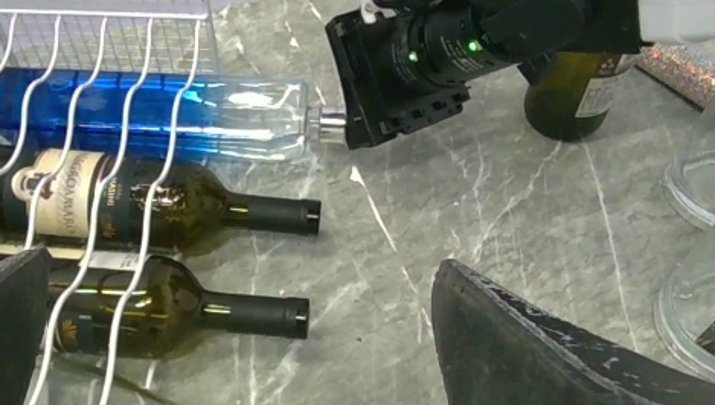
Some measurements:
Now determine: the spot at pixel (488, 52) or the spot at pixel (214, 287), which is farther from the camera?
spot at pixel (214, 287)
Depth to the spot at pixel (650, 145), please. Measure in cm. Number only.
64.7
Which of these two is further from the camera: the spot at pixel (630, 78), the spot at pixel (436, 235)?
spot at pixel (630, 78)
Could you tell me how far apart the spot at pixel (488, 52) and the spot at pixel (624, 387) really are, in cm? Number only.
33.6
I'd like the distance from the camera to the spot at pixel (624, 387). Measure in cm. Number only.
8.7
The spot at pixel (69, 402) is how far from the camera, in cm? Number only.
45.1
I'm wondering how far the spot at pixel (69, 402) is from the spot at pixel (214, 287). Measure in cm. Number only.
14.0
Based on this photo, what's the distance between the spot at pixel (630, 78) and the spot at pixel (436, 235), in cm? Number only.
28.9
